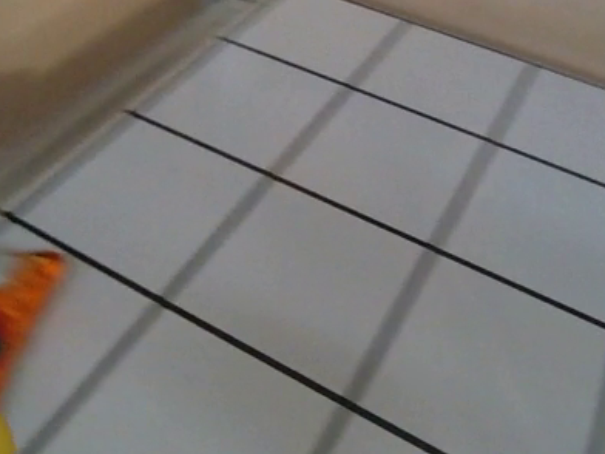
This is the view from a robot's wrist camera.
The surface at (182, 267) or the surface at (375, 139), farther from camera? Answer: surface at (375, 139)
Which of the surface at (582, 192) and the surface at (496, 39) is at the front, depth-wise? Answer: surface at (582, 192)
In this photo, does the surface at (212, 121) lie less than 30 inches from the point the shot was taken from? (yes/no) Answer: yes
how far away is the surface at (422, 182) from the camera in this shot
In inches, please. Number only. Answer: 13.9
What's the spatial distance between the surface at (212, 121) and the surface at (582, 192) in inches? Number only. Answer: 8.9
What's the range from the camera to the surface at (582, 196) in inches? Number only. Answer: 13.8
